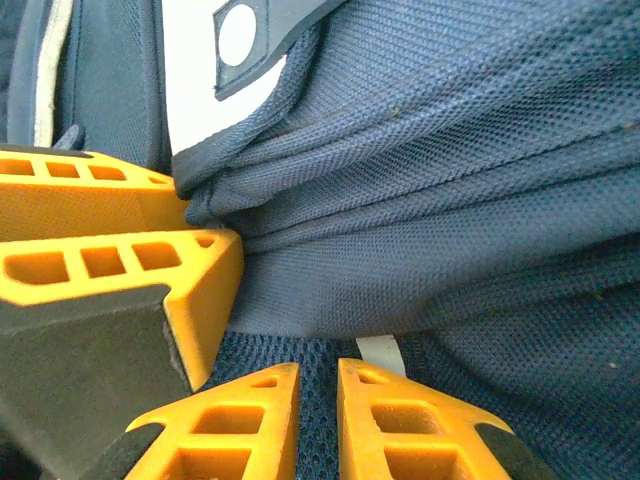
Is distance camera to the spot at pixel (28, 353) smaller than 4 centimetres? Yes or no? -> No.
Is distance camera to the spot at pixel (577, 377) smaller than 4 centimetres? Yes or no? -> No.
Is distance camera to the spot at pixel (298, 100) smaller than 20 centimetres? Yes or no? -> Yes.
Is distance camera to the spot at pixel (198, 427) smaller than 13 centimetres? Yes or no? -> Yes.
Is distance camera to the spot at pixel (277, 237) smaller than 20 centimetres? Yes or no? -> Yes.
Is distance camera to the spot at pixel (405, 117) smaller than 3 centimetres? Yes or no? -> No.
